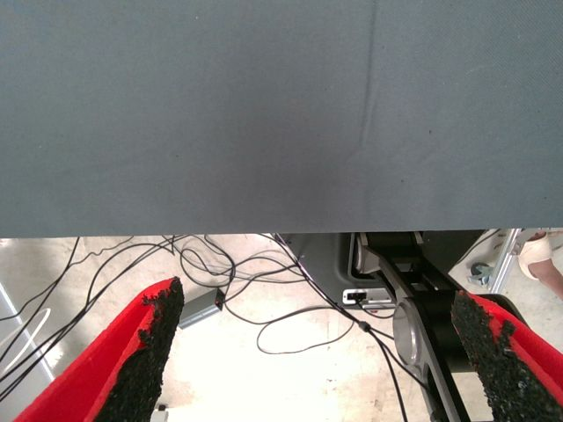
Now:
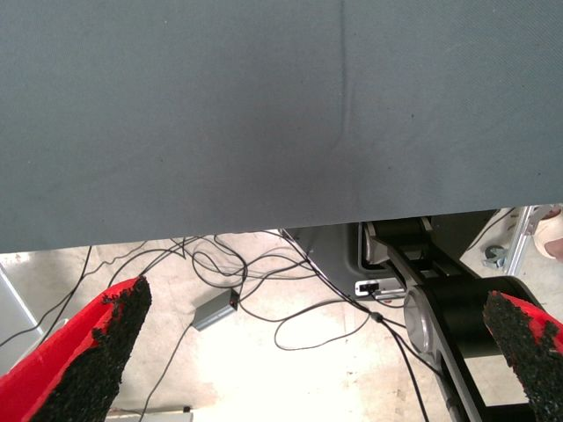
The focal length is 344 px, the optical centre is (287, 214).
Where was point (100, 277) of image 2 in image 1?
[85, 268]
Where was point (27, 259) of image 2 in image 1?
[10, 245]
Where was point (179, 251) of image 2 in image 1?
[169, 247]
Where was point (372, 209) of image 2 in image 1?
[382, 220]
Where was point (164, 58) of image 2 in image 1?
[191, 53]
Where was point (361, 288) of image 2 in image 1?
[349, 297]
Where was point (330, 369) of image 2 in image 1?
[310, 375]
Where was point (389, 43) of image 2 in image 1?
[415, 59]
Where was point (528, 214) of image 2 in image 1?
[515, 235]
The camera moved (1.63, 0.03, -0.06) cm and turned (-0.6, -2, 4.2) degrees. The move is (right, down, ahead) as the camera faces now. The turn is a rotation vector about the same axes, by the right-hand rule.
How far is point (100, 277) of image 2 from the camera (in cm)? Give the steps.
In image 1: (85, 268)
Lens distortion: small
Without the rotation = (85, 268) rotated by (0.6, 2, -4.2) degrees = (105, 277)
Disparity in x = 105 − 100 = 5 px, too small to triangulate
Estimated depth ≈ 131.3 cm
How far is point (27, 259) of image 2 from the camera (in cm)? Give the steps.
In image 1: (10, 245)
Lens distortion: small
Without the rotation = (10, 245) rotated by (0.6, 2, -4.2) degrees = (32, 260)
Disparity in x = 32 − 27 = 5 px, too small to triangulate
Estimated depth ≈ 126.4 cm
